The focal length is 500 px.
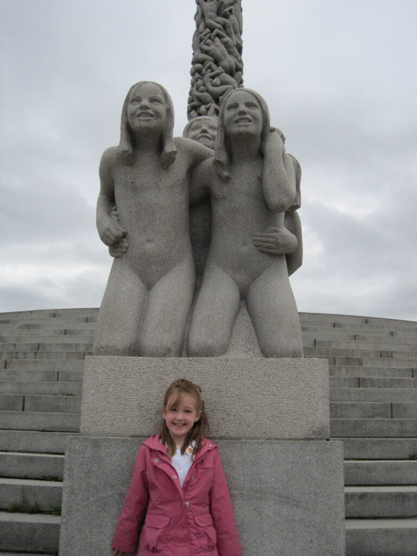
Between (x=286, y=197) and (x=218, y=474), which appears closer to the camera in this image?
(x=218, y=474)

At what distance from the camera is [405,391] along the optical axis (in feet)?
18.9

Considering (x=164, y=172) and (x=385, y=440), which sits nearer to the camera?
(x=164, y=172)

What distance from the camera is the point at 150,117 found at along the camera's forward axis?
326 centimetres

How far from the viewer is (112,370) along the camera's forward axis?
297 centimetres

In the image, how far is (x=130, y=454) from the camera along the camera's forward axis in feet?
9.27

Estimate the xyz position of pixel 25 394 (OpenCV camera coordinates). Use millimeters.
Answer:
(-2071, 1320, 5703)

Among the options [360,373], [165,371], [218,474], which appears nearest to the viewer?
[218,474]

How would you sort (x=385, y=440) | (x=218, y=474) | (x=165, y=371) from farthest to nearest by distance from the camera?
(x=385, y=440)
(x=165, y=371)
(x=218, y=474)

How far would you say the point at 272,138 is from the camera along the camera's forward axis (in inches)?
135

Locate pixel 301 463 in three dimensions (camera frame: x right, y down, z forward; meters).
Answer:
(0.53, 1.05, 2.85)

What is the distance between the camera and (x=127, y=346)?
3.14 m

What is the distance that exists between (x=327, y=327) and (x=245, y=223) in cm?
608

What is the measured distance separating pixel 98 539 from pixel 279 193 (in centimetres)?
231

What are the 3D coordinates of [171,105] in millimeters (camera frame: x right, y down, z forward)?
(-251, -1164, 3398)

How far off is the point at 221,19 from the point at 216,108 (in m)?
2.69

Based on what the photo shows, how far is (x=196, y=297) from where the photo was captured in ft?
11.3

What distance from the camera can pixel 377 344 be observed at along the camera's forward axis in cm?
829

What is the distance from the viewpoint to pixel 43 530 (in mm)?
3477

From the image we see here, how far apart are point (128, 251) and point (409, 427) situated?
3.38 m

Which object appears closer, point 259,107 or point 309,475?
point 309,475

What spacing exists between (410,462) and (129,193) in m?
3.25

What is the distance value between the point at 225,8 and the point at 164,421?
13.4m
